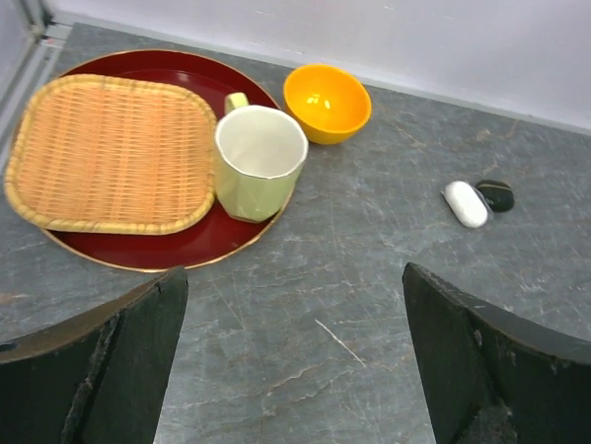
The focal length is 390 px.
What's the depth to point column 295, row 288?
Point column 295, row 288 lies at roughly 41.6cm from the camera.
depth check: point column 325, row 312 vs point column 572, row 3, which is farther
In terms of distance to the camera, between point column 325, row 312 and point column 572, row 3 the larger belongs to point column 572, row 3.
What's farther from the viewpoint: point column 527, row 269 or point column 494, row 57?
Of point column 527, row 269 and point column 494, row 57, the one sitting further away is point column 494, row 57.
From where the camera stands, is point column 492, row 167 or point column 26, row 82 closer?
Of point column 492, row 167 and point column 26, row 82, the lower depth value goes to point column 26, row 82.
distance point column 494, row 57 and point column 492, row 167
The straight-line distance between point column 494, row 57 and point column 492, row 167 is 16.7cm.
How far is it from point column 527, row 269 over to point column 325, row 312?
The distance separating point column 527, row 269 and point column 325, row 312 is roughly 28.5cm.
